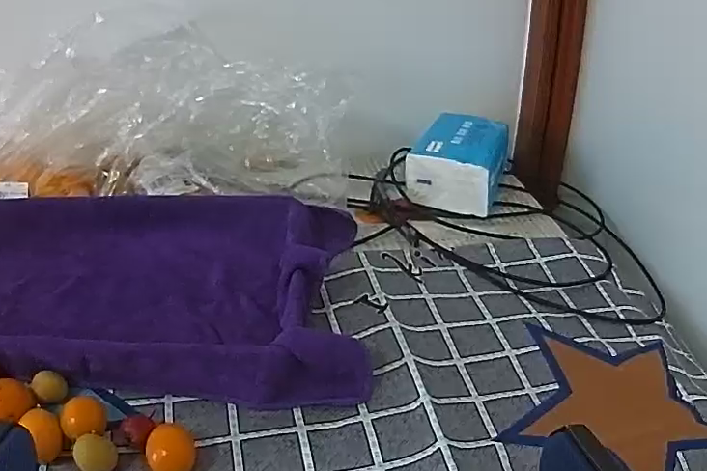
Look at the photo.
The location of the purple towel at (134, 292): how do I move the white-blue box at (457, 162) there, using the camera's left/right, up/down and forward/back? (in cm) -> left: 29.3, down: 12.2 and back: 8.4
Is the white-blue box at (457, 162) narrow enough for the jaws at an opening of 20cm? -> Yes.
